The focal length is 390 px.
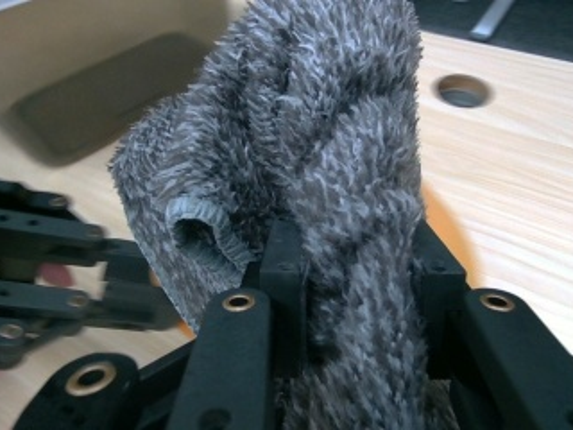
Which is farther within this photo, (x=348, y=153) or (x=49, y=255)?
(x=49, y=255)

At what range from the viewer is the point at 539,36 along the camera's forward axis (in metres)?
1.492

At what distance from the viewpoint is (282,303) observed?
0.075 metres

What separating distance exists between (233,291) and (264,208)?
2.7 cm

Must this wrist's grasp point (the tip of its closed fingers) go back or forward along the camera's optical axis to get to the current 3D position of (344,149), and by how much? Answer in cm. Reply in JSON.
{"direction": "back", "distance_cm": 2.9}

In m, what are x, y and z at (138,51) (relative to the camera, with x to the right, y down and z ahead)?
(-0.117, -0.131, 0.318)

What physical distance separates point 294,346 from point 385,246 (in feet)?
0.087

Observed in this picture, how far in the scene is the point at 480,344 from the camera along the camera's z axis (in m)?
0.060

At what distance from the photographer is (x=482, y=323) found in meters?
0.062

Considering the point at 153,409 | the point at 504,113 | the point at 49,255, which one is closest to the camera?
the point at 153,409

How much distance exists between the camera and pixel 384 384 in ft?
0.227

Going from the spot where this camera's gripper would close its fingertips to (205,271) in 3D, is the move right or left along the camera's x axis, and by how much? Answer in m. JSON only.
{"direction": "left", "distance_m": 0.036}

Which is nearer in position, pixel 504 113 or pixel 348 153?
pixel 348 153

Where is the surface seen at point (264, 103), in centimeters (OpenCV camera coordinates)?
(-0.5, -2.7, 9.3)

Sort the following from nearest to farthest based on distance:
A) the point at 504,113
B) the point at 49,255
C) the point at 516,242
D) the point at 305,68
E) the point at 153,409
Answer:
the point at 153,409 → the point at 305,68 → the point at 49,255 → the point at 516,242 → the point at 504,113

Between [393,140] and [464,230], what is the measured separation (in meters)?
0.192

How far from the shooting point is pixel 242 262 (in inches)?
3.78

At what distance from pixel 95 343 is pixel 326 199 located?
0.205 m

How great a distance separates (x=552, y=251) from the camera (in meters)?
0.234

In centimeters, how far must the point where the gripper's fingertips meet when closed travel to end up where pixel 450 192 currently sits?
18.8

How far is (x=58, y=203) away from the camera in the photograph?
0.616 ft

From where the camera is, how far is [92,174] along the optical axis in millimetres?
314

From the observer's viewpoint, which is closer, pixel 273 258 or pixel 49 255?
pixel 273 258

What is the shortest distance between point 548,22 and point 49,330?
202.8 centimetres

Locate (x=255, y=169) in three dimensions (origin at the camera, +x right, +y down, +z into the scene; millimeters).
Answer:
(-7, -11, 94)

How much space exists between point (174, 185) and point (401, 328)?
0.193 ft

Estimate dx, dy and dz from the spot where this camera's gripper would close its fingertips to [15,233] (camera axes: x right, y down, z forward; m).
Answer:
(-0.130, 0.001, 0.059)
